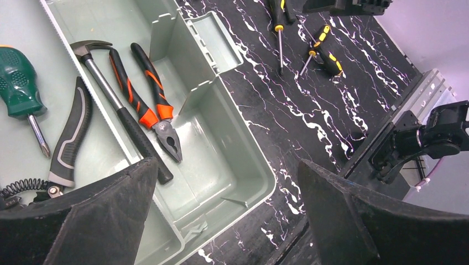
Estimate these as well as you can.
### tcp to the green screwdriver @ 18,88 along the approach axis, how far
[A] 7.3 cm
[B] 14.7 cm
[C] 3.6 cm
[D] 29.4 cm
[A]

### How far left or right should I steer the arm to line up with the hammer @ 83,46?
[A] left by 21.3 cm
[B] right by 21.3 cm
[A]

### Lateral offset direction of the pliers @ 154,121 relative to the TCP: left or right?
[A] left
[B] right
[A]

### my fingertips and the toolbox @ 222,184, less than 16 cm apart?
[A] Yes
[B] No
[B]

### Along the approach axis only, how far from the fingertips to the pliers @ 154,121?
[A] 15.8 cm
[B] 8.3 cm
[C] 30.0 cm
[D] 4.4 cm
[A]

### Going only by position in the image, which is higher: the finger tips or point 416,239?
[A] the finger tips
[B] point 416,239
[A]

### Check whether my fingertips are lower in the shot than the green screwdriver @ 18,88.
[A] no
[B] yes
[B]

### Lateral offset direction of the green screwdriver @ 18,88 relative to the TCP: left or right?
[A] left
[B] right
[A]

